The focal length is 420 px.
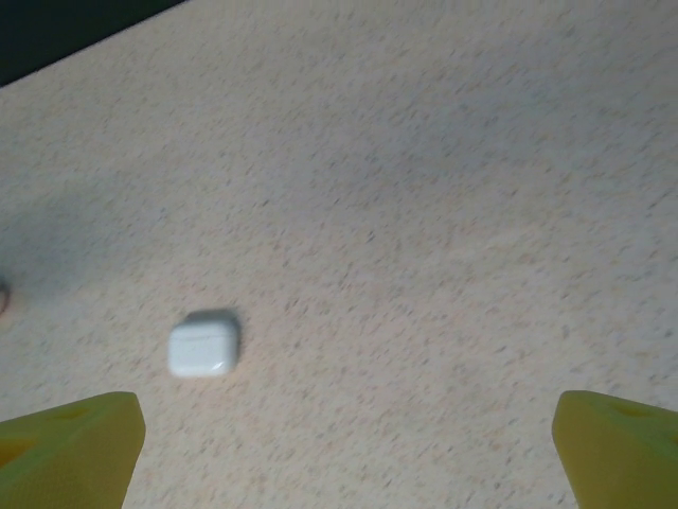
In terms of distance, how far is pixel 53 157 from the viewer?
0.461 metres

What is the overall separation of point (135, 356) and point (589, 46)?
45.6 centimetres

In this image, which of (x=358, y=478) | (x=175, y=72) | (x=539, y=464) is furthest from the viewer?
(x=175, y=72)

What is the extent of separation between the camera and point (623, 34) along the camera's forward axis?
320mm

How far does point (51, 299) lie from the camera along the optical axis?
15.93 inches

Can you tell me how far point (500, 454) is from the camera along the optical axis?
26.6cm

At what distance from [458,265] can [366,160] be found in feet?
0.389

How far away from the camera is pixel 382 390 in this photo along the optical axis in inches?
11.70

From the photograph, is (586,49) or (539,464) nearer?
(539,464)

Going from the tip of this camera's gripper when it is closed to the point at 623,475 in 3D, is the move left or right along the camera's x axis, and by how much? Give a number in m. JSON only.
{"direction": "right", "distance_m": 0.048}

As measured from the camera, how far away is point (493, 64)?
13.53 inches

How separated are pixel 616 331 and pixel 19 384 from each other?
1.646ft

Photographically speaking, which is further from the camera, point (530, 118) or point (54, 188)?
point (54, 188)

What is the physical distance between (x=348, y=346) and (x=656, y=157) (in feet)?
0.847

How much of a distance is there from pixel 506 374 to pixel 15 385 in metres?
0.435

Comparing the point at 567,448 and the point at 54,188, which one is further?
the point at 54,188

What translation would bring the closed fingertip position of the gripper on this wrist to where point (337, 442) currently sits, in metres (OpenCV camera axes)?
(-0.004, 0.097, 0.203)

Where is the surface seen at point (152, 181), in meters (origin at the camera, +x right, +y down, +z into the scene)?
(-0.187, -0.076, 0.410)

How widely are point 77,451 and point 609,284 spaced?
30.5 centimetres

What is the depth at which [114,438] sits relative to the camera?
0.084 meters

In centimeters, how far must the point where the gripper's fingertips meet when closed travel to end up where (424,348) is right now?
21.5

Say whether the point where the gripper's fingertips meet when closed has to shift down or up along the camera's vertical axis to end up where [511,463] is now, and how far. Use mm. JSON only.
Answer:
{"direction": "down", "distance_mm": 97}

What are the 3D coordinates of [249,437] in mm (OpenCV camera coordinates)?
(-69, 136, 314)

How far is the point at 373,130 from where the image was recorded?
358 millimetres

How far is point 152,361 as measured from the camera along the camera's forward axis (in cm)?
35.5

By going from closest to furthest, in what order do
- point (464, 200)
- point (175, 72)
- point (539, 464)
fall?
point (539, 464) < point (464, 200) < point (175, 72)

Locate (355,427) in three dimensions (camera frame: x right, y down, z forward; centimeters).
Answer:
(1.1, 12.1, 29.5)
